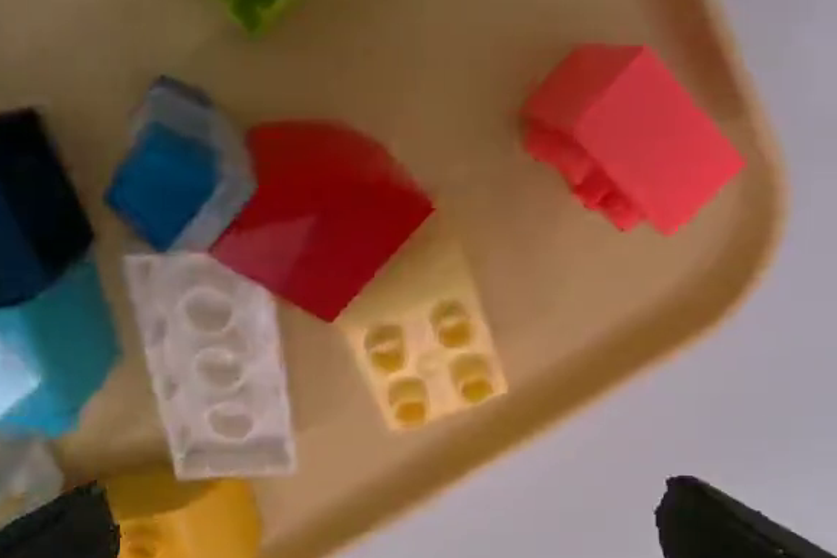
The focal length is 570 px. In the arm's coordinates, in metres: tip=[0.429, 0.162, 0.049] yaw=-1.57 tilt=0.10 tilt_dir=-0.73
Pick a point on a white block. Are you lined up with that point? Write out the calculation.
White block: at (211, 373)
Spot straight below the gripper: (375, 369)
Offset right in the picture ≈ -0.042 m
Offset up in the picture ≈ -0.002 m
Picture right, in the arm's axes = (cos(yaw), sin(yaw)) = (cos(-1.57), sin(-1.57)) = (0.001, -1.000)
Picture up, in the arm's axes = (-sin(yaw), cos(yaw)) = (1.000, 0.001)
Move = offset right * picture right + offset up * picture up = -0.042 * (0.001, -1.000) + (-0.002) * (1.000, 0.001) = (-0.002, 0.042) m
Target = tip + move = (0.429, 0.162) + (-0.002, 0.042) = (0.427, 0.204) m
Distance to move = sqrt((-0.002)^2 + 0.042^2) = 0.042 m
Lined up (within 0.02 m)? 0.042 >= 0.02, so no
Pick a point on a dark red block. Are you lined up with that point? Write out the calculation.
Dark red block: at (324, 221)
Spot straight below the gripper: (375, 369)
Offset right in the picture ≈ -0.010 m
Offset up in the picture ≈ 0.042 m
Picture right, in the arm's axes = (cos(yaw), sin(yaw)) = (cos(-1.57), sin(-1.57)) = (0.001, -1.000)
Picture up, in the arm's axes = (-sin(yaw), cos(yaw)) = (1.000, 0.001)
Move = offset right * picture right + offset up * picture up = -0.010 * (0.001, -1.000) + 0.042 * (1.000, 0.001) = (0.042, 0.010) m
Target = tip + move = (0.429, 0.162) + (0.042, 0.010) = (0.471, 0.172) m
Distance to move = sqrt(0.042^2 + 0.010^2) = 0.043 m
Lined up (within 0.02 m)? 0.043 >= 0.02, so no
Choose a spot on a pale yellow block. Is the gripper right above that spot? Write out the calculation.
Pale yellow block: at (424, 352)
Spot straight below the gripper: (375, 369)
Offset right in the picture ≈ 0.012 m
Offset up in the picture ≈ 0.004 m
Picture right, in the arm's axes = (cos(yaw), sin(yaw)) = (cos(-1.57), sin(-1.57)) = (0.001, -1.000)
Picture up, in the arm's axes = (-sin(yaw), cos(yaw)) = (1.000, 0.001)
Move = offset right * picture right + offset up * picture up = 0.012 * (0.001, -1.000) + 0.004 * (1.000, 0.001) = (0.004, -0.012) m
Target = tip + move = (0.429, 0.162) + (0.004, -0.012) = (0.433, 0.150) m
Distance to move = sqrt(0.004^2 + (-0.012)^2) = 0.013 m
Lined up (within 0.02 m)? 0.013 < 0.02, so yes
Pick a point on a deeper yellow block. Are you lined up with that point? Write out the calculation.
Deeper yellow block: at (203, 534)
Spot straight below the gripper: (375, 369)
Offset right in the picture ≈ -0.050 m
Offset up in the picture ≈ -0.052 m
Picture right, in the arm's axes = (cos(yaw), sin(yaw)) = (cos(-1.57), sin(-1.57)) = (0.001, -1.000)
Picture up, in the arm's axes = (-sin(yaw), cos(yaw)) = (1.000, 0.001)
Move = offset right * picture right + offset up * picture up = -0.050 * (0.001, -1.000) + (-0.052) * (1.000, 0.001) = (-0.052, 0.050) m
Target = tip + move = (0.429, 0.162) + (-0.052, 0.050) = (0.377, 0.212) m
Distance to move = sqrt((-0.052)^2 + 0.050^2) = 0.072 m
Lined up (within 0.02 m)? 0.072 >= 0.02, so no
